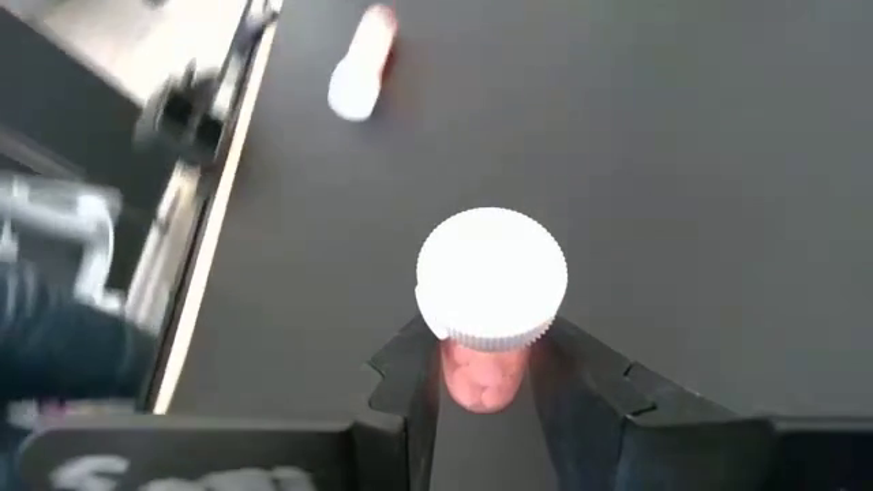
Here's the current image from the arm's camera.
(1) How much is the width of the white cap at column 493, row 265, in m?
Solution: Approximately 0.028 m
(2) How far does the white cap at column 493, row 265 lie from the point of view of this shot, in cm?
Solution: Approximately 8.6 cm
